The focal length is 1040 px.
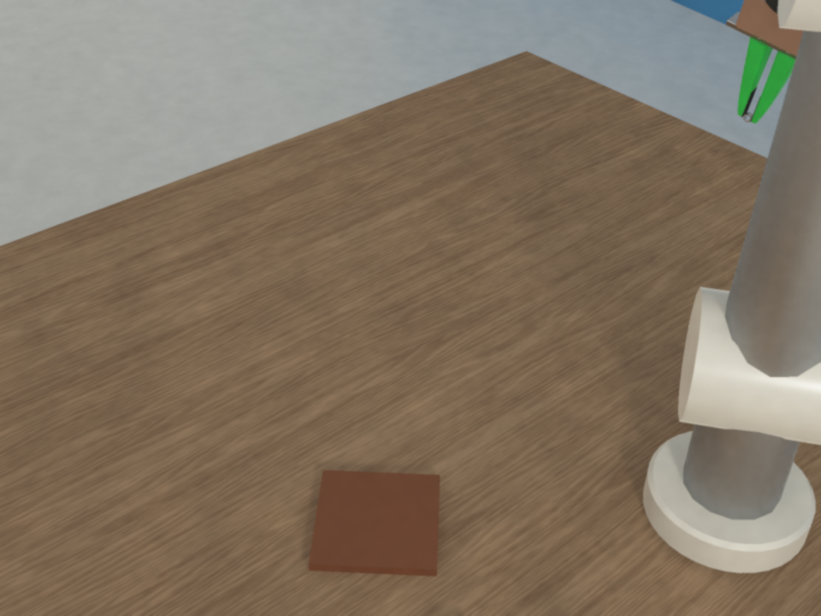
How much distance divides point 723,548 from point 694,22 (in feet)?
11.016

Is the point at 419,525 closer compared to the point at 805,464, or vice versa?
the point at 419,525

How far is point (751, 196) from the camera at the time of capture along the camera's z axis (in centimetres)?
132.7

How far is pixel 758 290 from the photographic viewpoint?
712 millimetres

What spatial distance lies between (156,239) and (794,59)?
2.421 feet

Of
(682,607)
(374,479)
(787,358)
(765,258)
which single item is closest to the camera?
(765,258)

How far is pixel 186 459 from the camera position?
947mm

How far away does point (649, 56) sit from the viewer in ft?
11.796

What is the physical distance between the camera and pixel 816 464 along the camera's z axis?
3.123 feet

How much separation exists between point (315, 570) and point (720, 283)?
1.940ft

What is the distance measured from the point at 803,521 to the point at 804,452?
0.127m

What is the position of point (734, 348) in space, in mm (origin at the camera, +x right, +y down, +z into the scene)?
(237, 30, 758)

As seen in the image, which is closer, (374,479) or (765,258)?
(765,258)

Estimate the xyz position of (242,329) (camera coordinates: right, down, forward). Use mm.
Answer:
(-178, 23, 1097)

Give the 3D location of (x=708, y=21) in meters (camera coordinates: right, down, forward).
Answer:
(1.108, -1.063, 3.853)

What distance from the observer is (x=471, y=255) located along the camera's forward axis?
3.980ft

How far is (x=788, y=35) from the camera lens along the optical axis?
1060mm

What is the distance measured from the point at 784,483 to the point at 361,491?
35.5 cm

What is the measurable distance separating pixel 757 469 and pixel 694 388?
10.4 cm

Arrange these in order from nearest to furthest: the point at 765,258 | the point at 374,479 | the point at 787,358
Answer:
the point at 765,258, the point at 787,358, the point at 374,479

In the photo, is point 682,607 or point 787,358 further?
point 682,607

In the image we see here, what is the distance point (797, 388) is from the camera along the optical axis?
0.750 metres

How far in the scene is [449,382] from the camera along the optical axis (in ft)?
3.394
